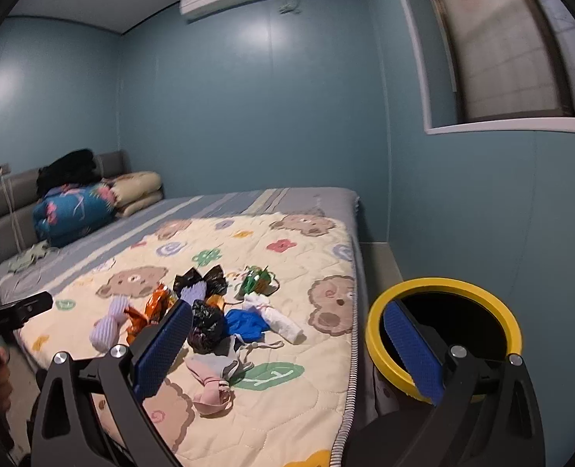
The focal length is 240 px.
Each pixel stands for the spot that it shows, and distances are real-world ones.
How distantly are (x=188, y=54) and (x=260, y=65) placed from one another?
78.4 cm

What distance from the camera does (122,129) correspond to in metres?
2.029

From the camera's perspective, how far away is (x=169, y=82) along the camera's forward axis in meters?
1.754

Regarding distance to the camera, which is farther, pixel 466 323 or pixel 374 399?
pixel 466 323

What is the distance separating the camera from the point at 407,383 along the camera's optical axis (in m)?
0.212

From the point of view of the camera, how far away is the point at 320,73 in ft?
4.998

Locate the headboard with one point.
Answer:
(1,202)

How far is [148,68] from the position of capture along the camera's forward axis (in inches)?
67.95

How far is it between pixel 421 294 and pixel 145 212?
1.950 metres

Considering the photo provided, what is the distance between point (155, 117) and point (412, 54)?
7.366ft

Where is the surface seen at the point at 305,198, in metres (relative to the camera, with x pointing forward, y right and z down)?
(1.494, 0.116, -0.224)

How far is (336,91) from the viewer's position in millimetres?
1552

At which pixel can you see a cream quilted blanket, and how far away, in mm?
[288,414], 214 mm

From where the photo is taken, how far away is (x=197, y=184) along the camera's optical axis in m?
2.069

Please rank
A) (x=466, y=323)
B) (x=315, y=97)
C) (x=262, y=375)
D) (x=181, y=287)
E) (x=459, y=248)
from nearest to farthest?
(x=262, y=375) < (x=466, y=323) < (x=181, y=287) < (x=459, y=248) < (x=315, y=97)

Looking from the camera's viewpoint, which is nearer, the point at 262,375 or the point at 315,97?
the point at 262,375

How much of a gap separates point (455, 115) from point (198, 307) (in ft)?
3.865

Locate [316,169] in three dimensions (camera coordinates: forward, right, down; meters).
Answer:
(1.809, 0.228, -0.499)

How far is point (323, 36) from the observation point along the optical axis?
1.393 meters
